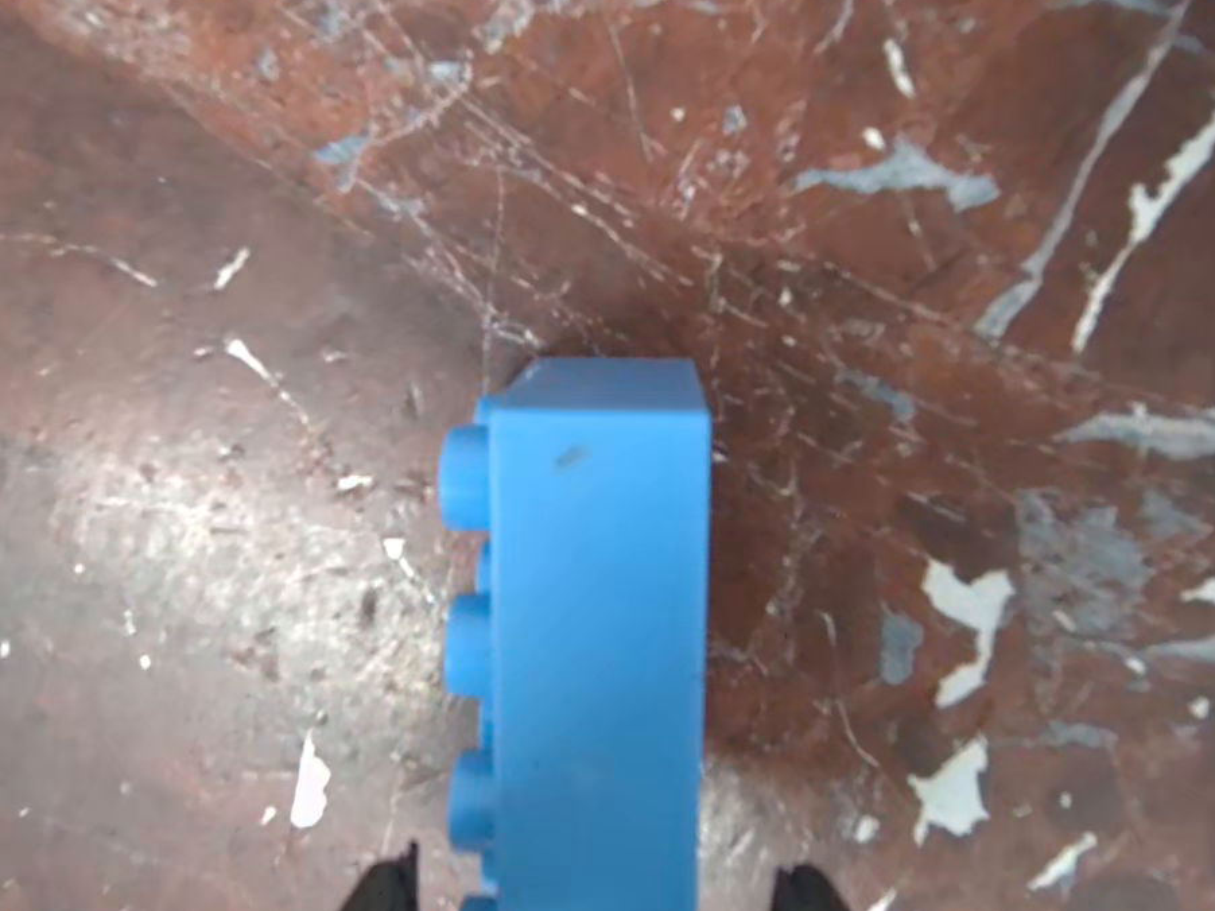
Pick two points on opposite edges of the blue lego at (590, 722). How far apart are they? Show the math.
Physical span ≈ 2.0 cm
Edge pixels: (482, 721), (703, 725)
Span in pixels = √((703 − 482)² + (725 − 721)²) = 221 px
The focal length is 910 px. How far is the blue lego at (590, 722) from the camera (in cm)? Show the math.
Depth = focal length × physical span / span in pixels = 910 × 2.0 / 221 = 8.2 cm
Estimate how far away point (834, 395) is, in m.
0.108
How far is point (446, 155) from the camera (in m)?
0.107
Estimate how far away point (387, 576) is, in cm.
11.6
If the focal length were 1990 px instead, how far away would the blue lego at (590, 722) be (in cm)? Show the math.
Depth = focal length × physical span / span in pixels = 1990 × 2.0 / 221 = 18.0 cm
